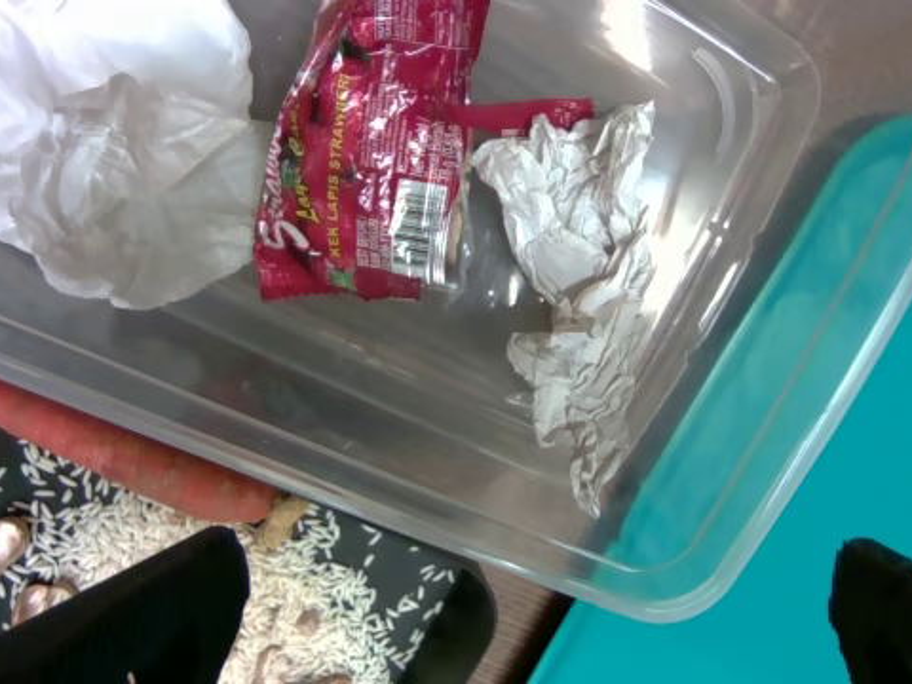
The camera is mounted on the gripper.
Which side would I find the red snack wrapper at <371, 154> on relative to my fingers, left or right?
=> Left, no doubt.
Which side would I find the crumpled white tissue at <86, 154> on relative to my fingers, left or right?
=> Left, no doubt.
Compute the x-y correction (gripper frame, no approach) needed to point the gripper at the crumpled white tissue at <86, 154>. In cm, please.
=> It's 11.3 centimetres to the left and 4.7 centimetres up in the gripper's frame.
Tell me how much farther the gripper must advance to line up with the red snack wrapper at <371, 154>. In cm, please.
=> That'd be 13.6 centimetres.
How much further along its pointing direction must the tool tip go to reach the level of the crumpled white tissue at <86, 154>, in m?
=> It's 0.086 metres.
